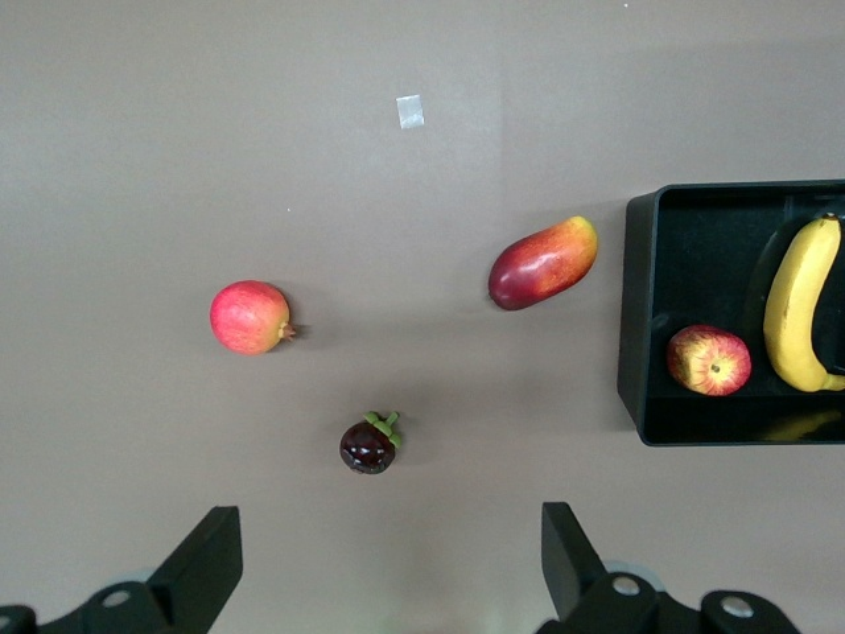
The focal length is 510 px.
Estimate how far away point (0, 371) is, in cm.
60.4
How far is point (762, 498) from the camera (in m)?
0.598
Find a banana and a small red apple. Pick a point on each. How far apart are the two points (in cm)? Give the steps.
Banana: pixel (811, 254), depth ≈ 50.1 cm
Small red apple: pixel (708, 359), depth ≈ 49.9 cm
Offset across the image ≈ 14.7 cm
Depth offset = 50.1 - 49.9 = 0.2 cm
Total distance = √(offset across the image² + depth offset²) = √(14.7² + 0.2²) = 14.7 cm
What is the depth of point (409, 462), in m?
0.607
